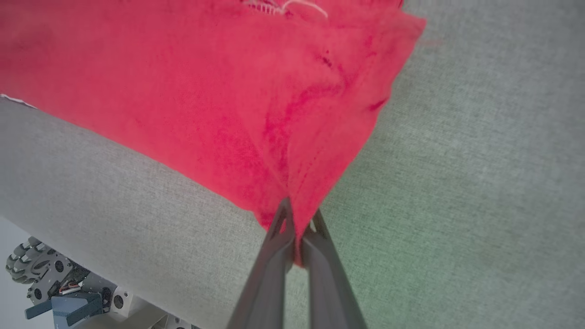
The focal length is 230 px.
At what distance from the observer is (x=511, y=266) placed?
109 mm

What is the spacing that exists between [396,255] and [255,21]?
14.3 cm

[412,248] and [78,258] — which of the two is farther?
[78,258]

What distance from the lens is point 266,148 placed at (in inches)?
4.56

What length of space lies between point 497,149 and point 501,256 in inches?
2.15

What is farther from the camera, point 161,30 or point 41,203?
point 41,203

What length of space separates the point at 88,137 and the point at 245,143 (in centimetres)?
12.4

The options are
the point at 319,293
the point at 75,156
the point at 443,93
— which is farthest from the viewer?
the point at 75,156

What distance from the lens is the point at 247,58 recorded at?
0.11 m

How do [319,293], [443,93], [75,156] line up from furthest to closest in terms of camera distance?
1. [75,156]
2. [443,93]
3. [319,293]

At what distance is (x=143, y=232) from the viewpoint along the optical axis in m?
0.16

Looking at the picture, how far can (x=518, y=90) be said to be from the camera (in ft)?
0.34

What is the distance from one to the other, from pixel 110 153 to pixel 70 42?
0.07 metres

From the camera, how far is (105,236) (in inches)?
6.47

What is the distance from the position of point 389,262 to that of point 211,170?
0.11 metres

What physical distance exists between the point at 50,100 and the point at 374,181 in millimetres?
212

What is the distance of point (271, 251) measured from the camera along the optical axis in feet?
0.22

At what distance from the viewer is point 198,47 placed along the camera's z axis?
0.389 ft

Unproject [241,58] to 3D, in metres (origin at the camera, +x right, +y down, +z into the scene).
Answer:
(-0.026, -0.053, 0.114)

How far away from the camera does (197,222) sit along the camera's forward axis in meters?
0.14

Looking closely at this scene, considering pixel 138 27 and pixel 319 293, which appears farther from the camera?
pixel 138 27

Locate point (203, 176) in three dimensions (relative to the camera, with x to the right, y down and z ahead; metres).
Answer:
(-0.051, 0.008, 0.129)

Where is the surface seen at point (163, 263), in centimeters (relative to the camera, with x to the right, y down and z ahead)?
(-9.0, 7.0, 15.4)
